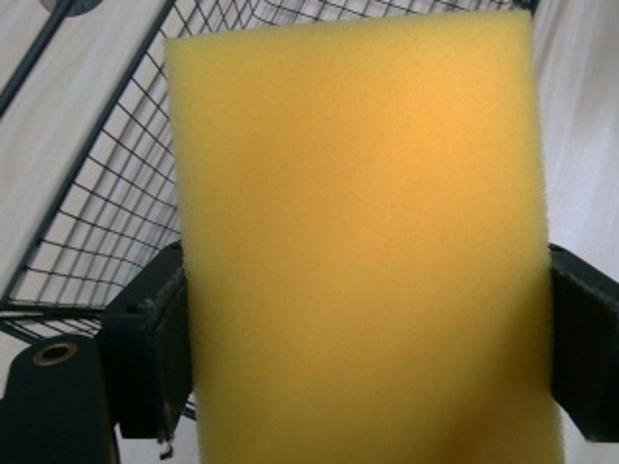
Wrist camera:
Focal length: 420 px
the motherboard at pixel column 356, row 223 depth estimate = Not visible.
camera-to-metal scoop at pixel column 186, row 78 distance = Not in the image.
